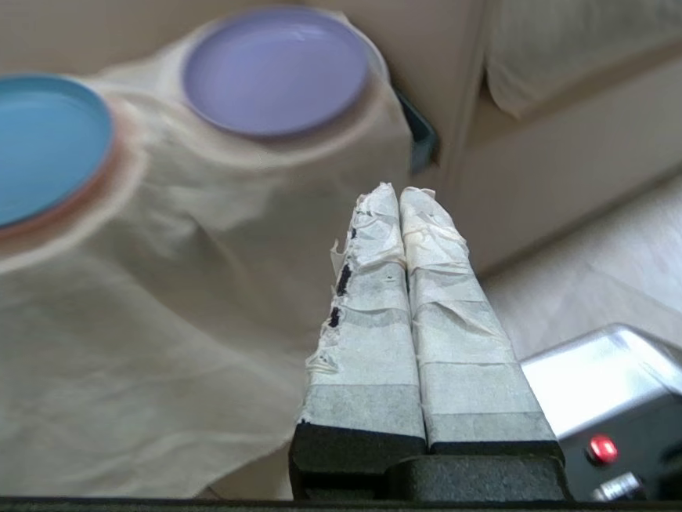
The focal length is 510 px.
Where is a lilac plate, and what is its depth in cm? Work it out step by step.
Position in the image: (276, 67)
Endpoints: (184, 90), (366, 54)
Apparent size = sqrt((366 - 184)^2 + (90 - 54)^2) = 186 px
Real size: about 19.4 cm
Distance = focal length * real size / apparent size = 510 * 19.4 / 186 = 53.2 cm
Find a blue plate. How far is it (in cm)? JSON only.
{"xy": [1, 146], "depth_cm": 47.9}
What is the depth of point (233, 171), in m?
0.485
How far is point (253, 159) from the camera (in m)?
0.488
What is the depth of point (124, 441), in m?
0.505
